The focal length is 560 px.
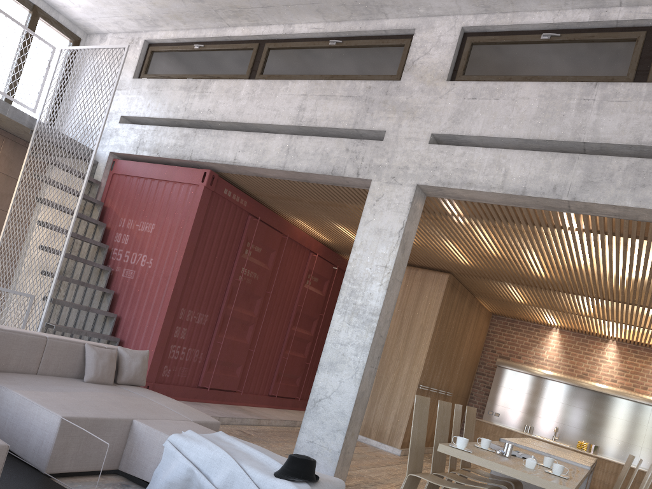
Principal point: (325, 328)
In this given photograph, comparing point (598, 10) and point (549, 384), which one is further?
point (549, 384)

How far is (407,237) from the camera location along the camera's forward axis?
5895mm

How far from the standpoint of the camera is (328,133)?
659 cm

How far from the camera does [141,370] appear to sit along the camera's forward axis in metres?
5.48

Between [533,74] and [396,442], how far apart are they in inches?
236

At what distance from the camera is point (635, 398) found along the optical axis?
35.7ft

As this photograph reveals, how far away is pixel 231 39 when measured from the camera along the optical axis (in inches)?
294

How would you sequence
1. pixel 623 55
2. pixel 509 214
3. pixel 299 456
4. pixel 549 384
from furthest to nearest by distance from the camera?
pixel 549 384 → pixel 509 214 → pixel 623 55 → pixel 299 456

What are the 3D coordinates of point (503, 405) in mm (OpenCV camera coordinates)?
(3881, 1685, 12177)

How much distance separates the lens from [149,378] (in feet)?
23.7

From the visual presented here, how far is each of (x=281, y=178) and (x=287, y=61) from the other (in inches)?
58.2

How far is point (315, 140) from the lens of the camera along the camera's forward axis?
6473 mm

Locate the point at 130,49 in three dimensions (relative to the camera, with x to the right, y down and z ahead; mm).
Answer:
(-2905, -4148, 8313)

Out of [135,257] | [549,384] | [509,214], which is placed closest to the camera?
[509,214]

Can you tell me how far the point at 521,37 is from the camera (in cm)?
561

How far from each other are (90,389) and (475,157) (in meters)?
4.19

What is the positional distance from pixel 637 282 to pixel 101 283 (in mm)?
7075

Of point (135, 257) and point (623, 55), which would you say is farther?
point (135, 257)

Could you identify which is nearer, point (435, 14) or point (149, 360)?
point (435, 14)

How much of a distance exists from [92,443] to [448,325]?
7.45 meters

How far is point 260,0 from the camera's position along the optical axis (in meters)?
6.64

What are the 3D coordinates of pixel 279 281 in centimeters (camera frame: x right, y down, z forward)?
(-77, -79, 928)

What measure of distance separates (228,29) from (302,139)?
2.21 metres
